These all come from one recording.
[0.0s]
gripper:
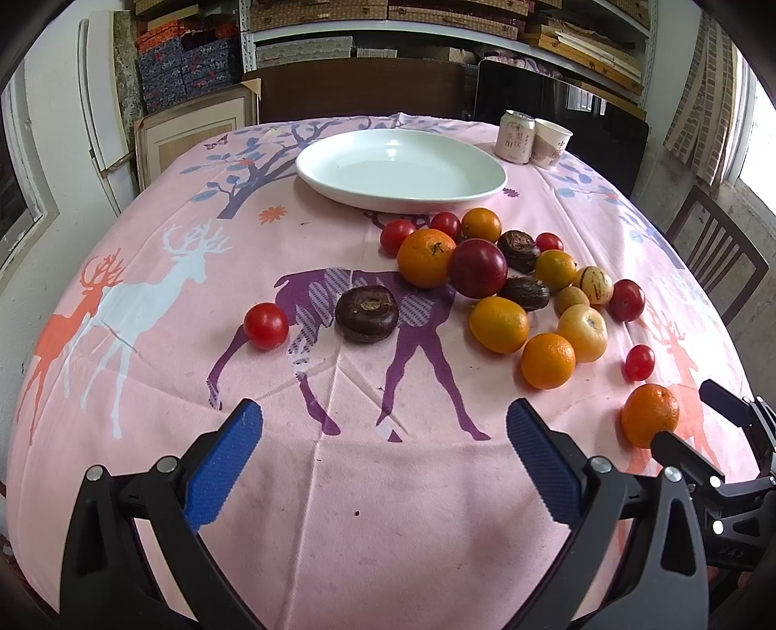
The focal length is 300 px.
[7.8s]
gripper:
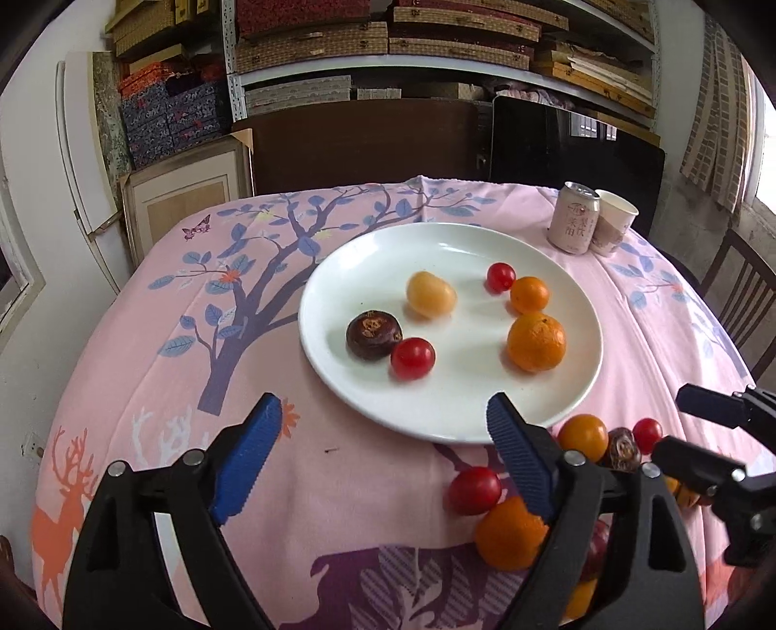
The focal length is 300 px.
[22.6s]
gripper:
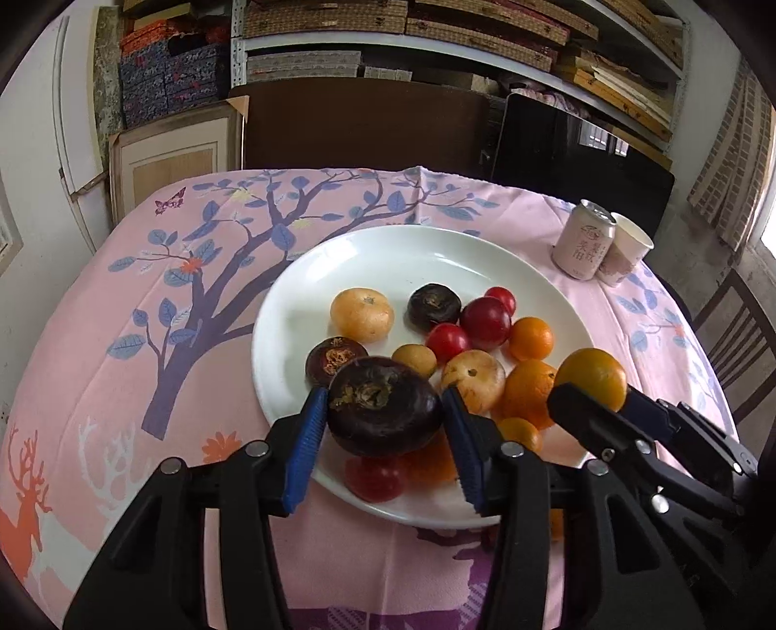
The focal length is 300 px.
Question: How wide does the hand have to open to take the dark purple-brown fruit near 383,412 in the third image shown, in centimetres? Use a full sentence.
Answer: In reality, the dark purple-brown fruit near 383,412 in the third image shown is 4.4 centimetres wide.

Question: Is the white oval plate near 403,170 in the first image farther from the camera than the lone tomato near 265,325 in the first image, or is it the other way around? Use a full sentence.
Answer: Of the white oval plate near 403,170 in the first image and the lone tomato near 265,325 in the first image, the camera is farther from the white oval plate.

